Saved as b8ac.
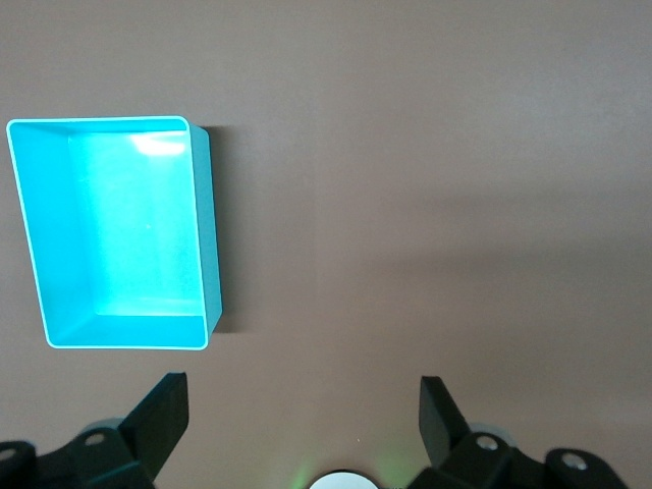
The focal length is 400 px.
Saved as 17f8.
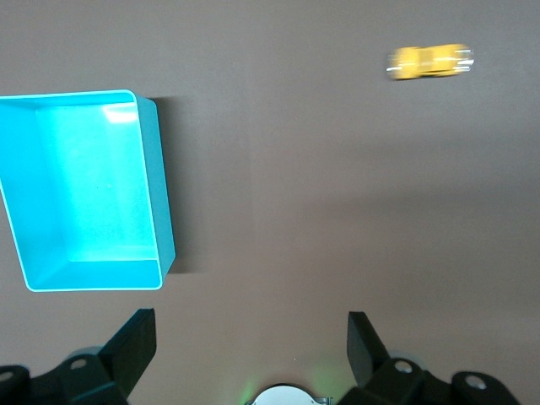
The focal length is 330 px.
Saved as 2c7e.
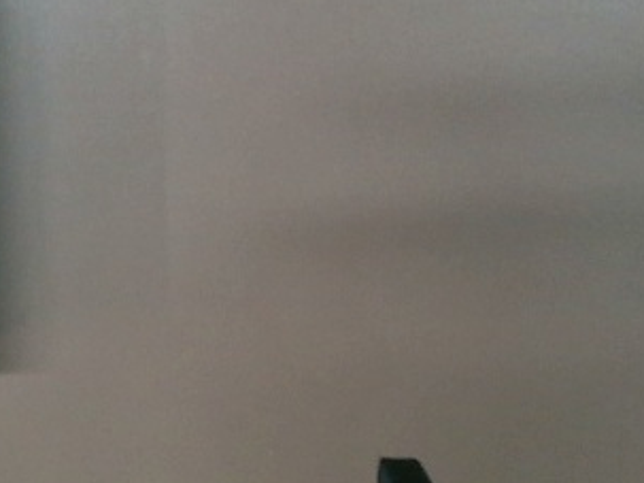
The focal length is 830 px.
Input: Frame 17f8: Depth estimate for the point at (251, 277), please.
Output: 64.8 cm
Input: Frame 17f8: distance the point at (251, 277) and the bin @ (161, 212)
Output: 21.4 cm
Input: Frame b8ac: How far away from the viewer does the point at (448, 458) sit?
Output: 10.3 cm
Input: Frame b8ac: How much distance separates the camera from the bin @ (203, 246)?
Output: 55.7 cm
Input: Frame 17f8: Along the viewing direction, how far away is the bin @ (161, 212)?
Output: 57.0 cm
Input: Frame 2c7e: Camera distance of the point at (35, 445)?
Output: 66.1 cm
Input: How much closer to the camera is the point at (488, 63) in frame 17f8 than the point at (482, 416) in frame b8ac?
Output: 14.7 cm
